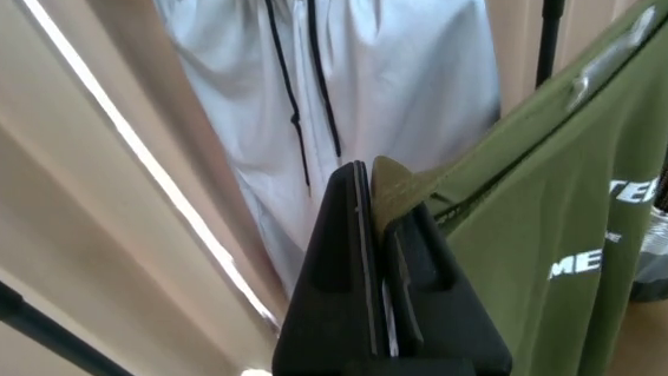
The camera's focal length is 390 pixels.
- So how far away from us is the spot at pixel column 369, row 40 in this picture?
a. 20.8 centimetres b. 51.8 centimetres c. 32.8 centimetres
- a.
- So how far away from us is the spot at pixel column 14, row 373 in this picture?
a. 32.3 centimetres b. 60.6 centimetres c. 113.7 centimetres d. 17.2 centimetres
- b.
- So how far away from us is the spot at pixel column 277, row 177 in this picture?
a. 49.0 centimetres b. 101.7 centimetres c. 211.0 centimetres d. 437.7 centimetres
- a.
